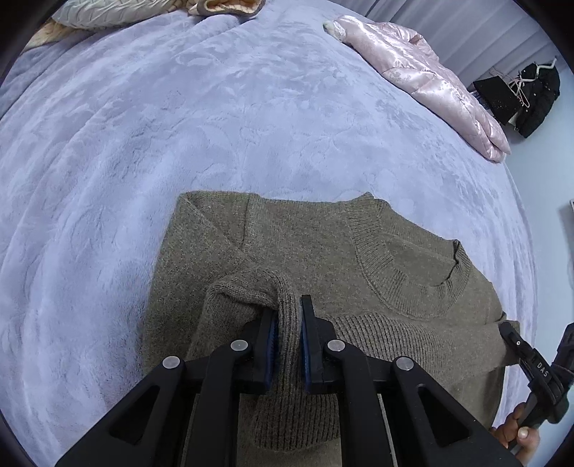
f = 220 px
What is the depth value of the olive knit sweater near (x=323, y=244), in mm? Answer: About 149 mm from the camera.
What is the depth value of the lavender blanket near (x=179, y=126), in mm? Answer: About 141 mm from the camera.
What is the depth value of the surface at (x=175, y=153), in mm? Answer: About 135 mm from the camera.
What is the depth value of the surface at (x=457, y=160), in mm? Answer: About 274 mm from the camera.
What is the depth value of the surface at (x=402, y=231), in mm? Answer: About 180 mm from the camera.
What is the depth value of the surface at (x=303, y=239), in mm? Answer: About 145 mm from the camera.
